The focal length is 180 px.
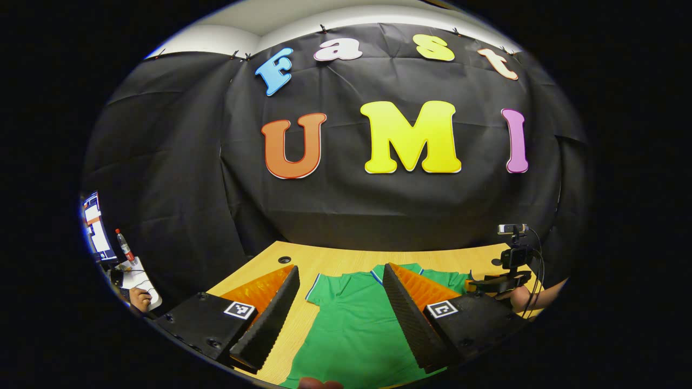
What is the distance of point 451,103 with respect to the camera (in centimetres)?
43.1

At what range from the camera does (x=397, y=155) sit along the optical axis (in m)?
0.530

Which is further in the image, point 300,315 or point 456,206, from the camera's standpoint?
point 456,206

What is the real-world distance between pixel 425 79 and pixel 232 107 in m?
0.894

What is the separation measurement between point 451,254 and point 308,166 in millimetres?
655

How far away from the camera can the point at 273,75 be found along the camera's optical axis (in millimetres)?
592

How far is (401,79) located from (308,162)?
0.510 metres

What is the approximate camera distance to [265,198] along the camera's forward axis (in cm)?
70.0

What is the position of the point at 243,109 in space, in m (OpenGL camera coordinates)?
(-0.501, 0.499, -0.636)

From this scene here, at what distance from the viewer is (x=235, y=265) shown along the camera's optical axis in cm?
73.0

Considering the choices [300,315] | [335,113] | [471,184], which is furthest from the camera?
[335,113]

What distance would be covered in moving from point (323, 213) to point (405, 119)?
18.71 inches

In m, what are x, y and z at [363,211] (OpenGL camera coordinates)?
(0.065, -0.049, -0.592)

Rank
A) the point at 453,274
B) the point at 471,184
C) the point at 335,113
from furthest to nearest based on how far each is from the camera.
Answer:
1. the point at 335,113
2. the point at 471,184
3. the point at 453,274

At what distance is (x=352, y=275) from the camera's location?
1.572 ft

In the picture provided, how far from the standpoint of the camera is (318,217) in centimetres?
64.4

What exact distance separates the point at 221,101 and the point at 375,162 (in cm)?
89.5

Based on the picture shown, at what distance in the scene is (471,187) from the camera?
0.487m

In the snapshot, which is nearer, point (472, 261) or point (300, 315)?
point (300, 315)

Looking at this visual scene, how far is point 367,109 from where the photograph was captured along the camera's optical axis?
52.4 cm

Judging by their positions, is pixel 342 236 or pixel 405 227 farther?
pixel 342 236

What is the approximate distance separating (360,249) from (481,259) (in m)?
0.477

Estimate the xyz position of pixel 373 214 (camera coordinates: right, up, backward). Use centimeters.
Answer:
(9.8, -6.1, -58.5)
